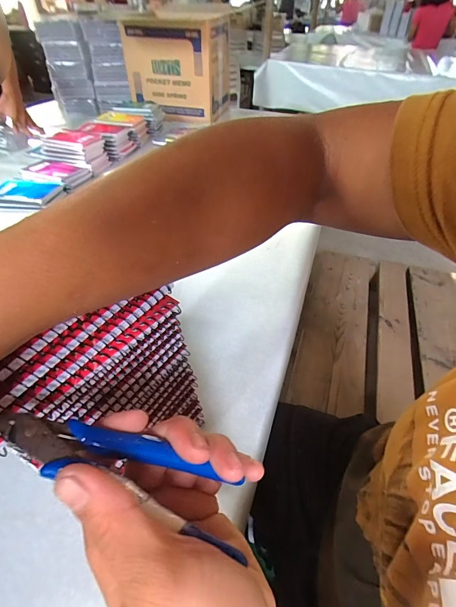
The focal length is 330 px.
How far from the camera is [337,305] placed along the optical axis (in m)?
1.414

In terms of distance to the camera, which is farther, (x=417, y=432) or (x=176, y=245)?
(x=417, y=432)

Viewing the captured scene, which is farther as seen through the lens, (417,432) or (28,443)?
(417,432)

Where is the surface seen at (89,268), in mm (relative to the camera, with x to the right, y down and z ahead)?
(-51, -13, 120)

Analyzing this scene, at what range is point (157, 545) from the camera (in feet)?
0.397

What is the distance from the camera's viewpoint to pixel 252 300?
51.2cm

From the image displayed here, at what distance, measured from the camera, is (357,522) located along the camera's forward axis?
34.0 cm

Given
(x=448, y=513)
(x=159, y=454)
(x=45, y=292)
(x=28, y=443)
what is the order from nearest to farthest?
(x=45, y=292), (x=28, y=443), (x=159, y=454), (x=448, y=513)

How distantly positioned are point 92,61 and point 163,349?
1.317m

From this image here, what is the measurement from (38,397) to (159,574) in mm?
103

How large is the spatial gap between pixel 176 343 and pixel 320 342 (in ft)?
3.482

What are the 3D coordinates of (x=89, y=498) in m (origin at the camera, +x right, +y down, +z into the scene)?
(-0.052, 0.073, 0.123)

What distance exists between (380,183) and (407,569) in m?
0.239

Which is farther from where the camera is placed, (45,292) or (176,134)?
(176,134)

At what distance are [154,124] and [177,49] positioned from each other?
23.1 cm

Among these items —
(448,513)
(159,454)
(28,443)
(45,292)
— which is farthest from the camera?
(448,513)

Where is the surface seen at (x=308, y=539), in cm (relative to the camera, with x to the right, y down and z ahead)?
(9.7, 28.6, 39.1)

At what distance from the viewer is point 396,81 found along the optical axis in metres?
2.172

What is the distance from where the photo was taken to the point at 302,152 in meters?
0.177

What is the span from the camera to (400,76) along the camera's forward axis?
7.173 feet

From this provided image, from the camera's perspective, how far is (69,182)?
2.587 feet

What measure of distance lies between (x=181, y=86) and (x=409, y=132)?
1176mm

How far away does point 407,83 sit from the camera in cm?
219.7
